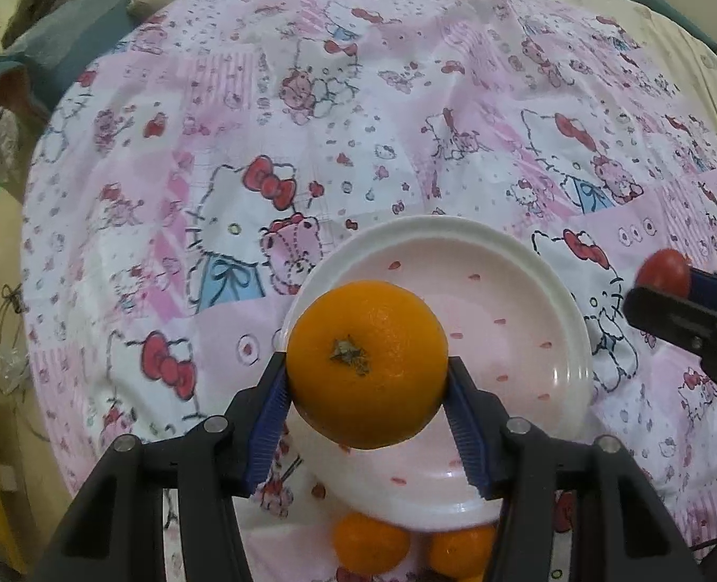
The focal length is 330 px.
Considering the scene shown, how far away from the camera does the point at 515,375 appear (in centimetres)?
19.8

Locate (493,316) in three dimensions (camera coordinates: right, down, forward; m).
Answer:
(0.094, 0.019, 0.216)

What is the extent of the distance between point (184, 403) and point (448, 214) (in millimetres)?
230

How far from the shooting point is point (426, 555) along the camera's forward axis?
15.3 cm

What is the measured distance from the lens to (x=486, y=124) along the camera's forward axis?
0.280 m

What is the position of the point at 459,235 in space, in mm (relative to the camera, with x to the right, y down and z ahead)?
(71, -39, 220)

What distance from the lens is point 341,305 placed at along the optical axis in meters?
0.107

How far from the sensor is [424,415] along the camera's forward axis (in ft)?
0.328

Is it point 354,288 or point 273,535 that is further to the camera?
point 273,535

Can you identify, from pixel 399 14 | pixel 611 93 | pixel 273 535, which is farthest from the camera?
pixel 399 14

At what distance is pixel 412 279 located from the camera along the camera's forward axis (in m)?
0.225

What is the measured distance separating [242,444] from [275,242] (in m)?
0.173

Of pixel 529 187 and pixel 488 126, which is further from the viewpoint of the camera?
pixel 488 126

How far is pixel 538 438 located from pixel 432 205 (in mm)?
202

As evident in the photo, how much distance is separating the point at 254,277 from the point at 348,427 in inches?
5.65

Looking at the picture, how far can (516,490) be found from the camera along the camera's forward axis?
0.179 feet

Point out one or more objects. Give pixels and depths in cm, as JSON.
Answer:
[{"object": "pink cartoon-cat sheet", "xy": [311, 115], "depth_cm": 28.5}, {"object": "orange", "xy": [367, 363], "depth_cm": 9.6}]

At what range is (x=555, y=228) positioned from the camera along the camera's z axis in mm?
228
